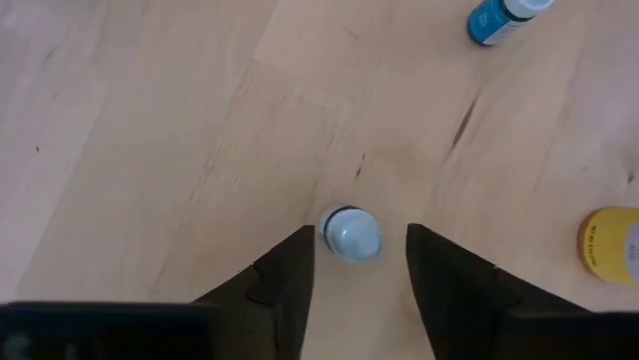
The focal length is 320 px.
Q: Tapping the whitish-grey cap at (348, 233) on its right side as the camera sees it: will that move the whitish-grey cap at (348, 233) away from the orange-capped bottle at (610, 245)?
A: Yes
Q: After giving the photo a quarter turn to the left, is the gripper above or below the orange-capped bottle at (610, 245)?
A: Below
